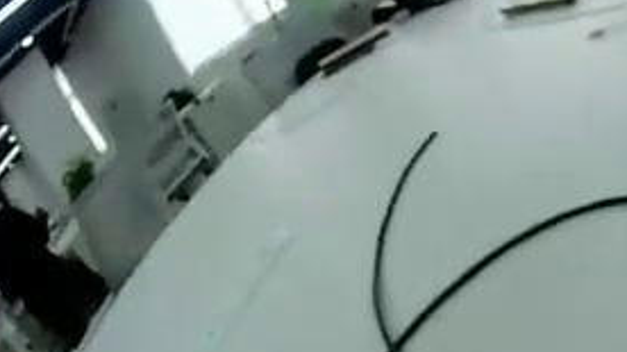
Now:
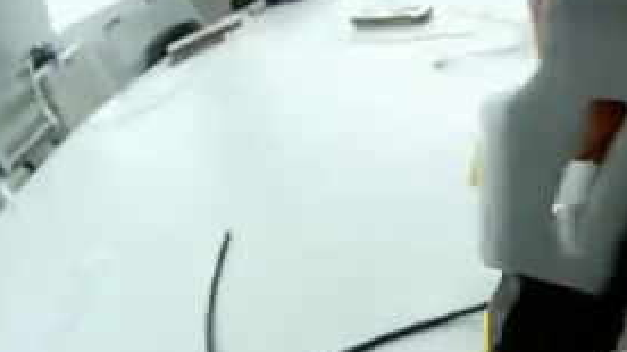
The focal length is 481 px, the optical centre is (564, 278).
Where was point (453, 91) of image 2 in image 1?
[614, 54]
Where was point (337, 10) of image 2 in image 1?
[483, 5]
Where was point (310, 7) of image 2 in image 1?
[455, 8]
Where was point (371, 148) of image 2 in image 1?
[545, 109]
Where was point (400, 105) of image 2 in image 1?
[566, 72]
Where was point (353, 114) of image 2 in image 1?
[521, 85]
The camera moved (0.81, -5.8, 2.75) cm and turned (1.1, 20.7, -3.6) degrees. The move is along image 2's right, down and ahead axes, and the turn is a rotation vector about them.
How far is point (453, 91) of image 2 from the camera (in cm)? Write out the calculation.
Match in image 1: (614, 54)
Lens distortion: too large to triangulate
Depth ≈ 59.8 cm
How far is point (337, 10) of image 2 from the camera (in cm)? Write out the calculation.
Match in image 1: (483, 5)
Lens distortion: too large to triangulate
Depth ≈ 93.1 cm
